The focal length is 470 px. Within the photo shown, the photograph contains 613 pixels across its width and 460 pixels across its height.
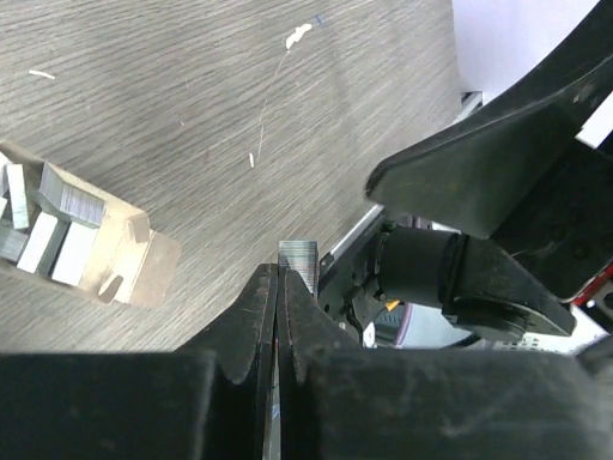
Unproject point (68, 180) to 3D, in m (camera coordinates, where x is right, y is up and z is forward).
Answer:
(-0.098, 0.021, 0.188)

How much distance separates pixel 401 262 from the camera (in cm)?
36.6

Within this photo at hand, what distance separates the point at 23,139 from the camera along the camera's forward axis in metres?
0.17

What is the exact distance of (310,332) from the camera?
9.1 cm

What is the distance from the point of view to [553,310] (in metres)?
0.31

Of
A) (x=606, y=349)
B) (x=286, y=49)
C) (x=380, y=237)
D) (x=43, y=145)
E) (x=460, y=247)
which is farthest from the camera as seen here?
(x=380, y=237)

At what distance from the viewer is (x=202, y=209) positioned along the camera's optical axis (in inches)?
9.86

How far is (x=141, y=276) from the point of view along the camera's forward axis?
0.673 ft

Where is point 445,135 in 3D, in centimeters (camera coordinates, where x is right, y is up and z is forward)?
(4.3, 2.9, 14.7)

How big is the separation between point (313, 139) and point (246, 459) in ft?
0.91

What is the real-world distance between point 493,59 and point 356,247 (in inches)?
13.24

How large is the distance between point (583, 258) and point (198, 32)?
0.658ft

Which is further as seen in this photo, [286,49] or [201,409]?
[286,49]

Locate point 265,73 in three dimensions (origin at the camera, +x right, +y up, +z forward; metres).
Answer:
(-0.025, 0.094, 0.279)

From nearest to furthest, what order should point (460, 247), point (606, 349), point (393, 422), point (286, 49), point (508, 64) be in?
point (393, 422) → point (606, 349) → point (286, 49) → point (460, 247) → point (508, 64)

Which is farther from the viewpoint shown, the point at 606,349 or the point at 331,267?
the point at 331,267

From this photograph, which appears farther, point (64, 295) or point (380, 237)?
point (380, 237)

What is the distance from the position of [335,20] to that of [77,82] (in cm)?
20.6

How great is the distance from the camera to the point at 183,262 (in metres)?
0.24

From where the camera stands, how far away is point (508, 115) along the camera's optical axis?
5.87 inches

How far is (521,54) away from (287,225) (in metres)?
0.40

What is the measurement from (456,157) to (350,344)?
0.273 ft

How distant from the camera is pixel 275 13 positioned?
0.28 meters
